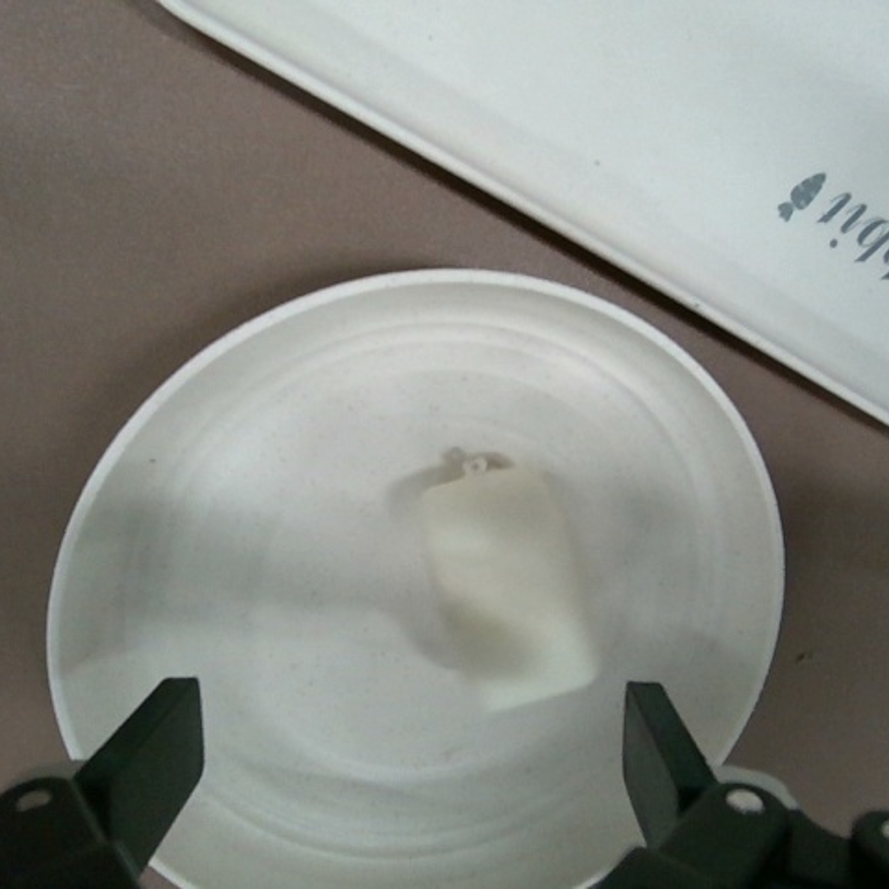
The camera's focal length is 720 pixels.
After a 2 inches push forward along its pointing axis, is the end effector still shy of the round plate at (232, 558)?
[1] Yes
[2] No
2
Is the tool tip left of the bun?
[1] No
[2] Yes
2
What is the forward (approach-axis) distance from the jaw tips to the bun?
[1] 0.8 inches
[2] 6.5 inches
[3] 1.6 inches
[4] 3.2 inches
3
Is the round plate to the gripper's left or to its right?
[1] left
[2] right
1
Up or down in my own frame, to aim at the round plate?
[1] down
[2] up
2
